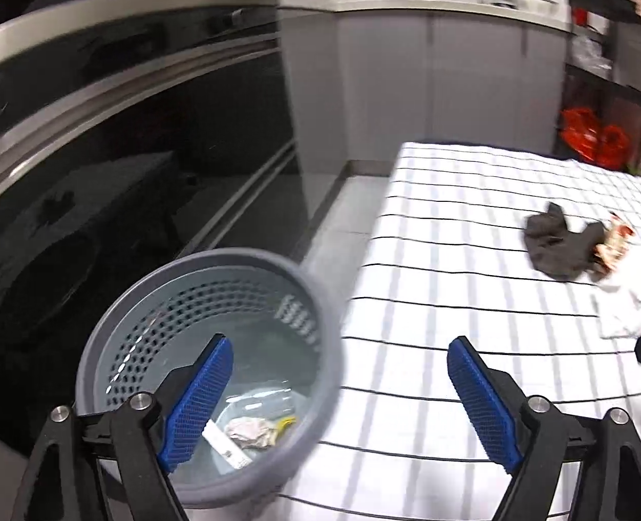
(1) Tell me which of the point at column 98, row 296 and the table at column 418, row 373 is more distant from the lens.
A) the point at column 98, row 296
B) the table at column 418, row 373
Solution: A) the point at column 98, row 296
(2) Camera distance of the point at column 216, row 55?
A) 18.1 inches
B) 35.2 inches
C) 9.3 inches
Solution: A) 18.1 inches
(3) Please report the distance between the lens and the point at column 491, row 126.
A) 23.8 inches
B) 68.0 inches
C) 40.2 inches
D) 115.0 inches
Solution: C) 40.2 inches
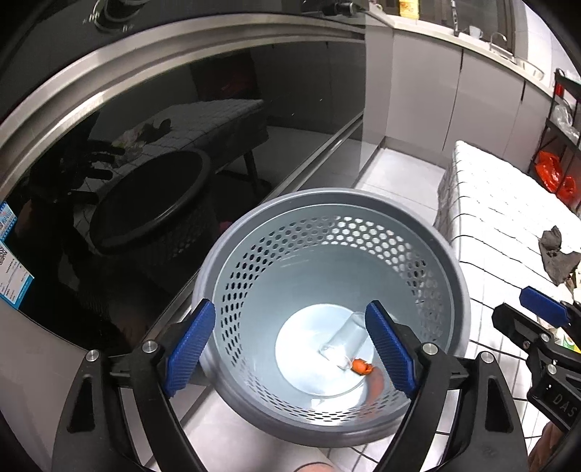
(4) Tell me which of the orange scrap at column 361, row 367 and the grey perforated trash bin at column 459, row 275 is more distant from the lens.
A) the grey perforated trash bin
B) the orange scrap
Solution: B) the orange scrap
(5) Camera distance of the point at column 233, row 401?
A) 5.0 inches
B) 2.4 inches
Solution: A) 5.0 inches
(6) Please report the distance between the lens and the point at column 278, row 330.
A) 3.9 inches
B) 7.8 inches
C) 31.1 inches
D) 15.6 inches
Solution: D) 15.6 inches
